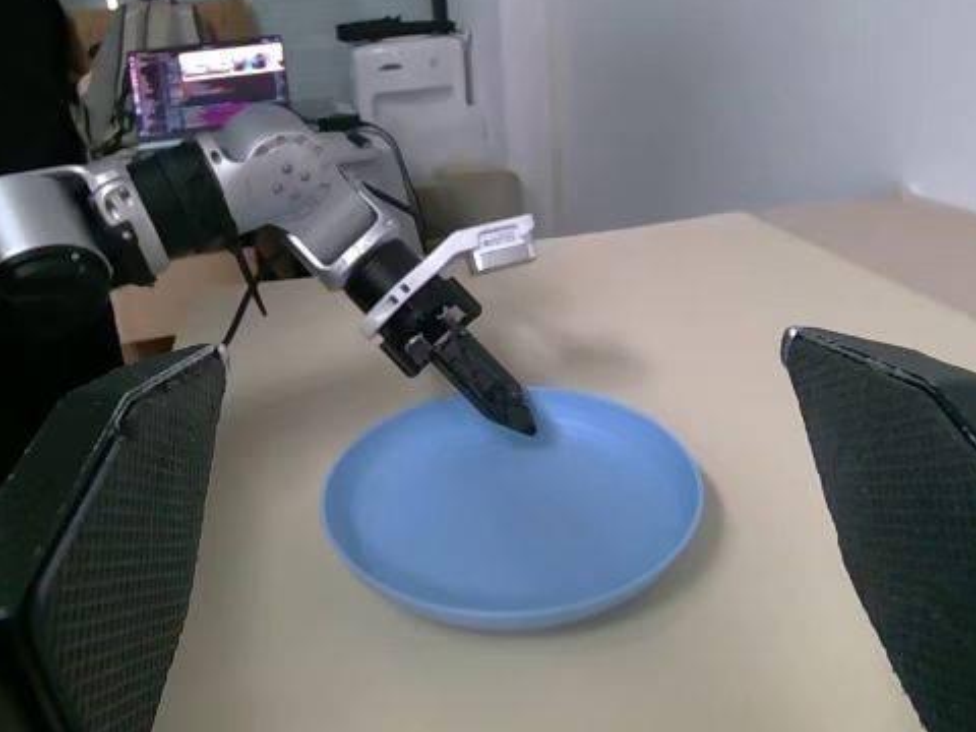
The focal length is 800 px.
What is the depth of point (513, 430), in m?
0.463
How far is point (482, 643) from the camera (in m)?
0.327
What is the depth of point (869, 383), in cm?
8.3
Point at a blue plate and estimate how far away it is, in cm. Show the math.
Pixel: (484, 525)
Edge pixels: (326, 525), (702, 497)
Span in pixels = √((702 - 326)² + (525 - 497)²) = 377 px
Physical span ≈ 17.8 cm
Depth = focal length × physical span / span in pixels = 800 × 17.8 / 377 = 37.8 cm
